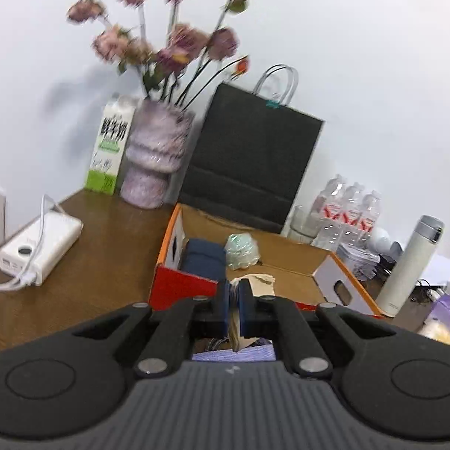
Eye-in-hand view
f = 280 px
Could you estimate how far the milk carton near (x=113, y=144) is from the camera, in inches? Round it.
22 inches
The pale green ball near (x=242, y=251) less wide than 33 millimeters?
No
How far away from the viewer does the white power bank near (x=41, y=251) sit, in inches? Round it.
11 inches
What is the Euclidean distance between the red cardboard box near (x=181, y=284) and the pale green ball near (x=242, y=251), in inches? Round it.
7 inches
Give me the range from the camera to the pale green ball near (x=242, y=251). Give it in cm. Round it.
46 centimeters
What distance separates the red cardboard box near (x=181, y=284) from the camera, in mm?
289 millimeters
